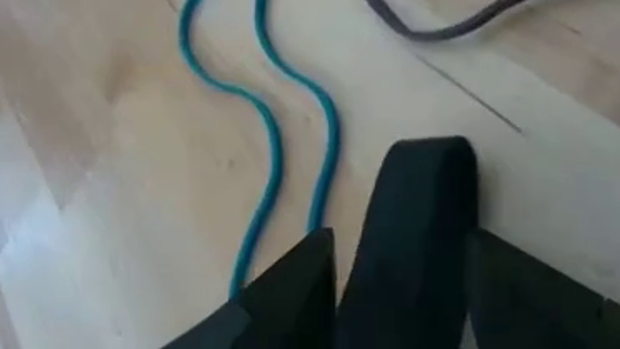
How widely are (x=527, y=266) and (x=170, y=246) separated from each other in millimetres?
115

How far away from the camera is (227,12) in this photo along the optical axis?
0.18m

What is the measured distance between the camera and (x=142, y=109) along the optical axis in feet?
0.64

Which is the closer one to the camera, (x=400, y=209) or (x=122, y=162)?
(x=400, y=209)

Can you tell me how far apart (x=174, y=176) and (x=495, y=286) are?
118 mm

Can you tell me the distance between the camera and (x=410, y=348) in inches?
3.94

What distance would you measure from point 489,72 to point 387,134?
0.093ft

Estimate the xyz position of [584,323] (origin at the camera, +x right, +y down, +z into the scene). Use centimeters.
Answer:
(3.5, 1.9, 6.6)

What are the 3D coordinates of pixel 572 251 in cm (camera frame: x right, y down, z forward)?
(5.1, 1.5, 10.1)

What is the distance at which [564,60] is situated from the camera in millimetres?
110

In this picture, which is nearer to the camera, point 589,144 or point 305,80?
point 589,144

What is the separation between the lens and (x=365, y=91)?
0.457 ft

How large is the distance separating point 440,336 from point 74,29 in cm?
20.8

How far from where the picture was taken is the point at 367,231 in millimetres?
114

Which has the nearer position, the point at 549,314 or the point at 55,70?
the point at 549,314

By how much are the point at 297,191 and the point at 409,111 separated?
37mm

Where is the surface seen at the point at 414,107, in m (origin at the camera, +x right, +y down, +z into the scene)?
(0.025, -0.016, 0.129)

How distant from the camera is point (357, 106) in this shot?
0.14m

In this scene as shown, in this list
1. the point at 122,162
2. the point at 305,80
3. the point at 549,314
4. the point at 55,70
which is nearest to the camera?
the point at 549,314

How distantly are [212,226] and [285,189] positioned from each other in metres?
0.03

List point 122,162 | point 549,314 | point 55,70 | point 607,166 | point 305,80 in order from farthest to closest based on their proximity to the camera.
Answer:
point 55,70, point 122,162, point 305,80, point 607,166, point 549,314

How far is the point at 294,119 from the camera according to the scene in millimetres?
152

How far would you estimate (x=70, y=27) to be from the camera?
0.795 ft
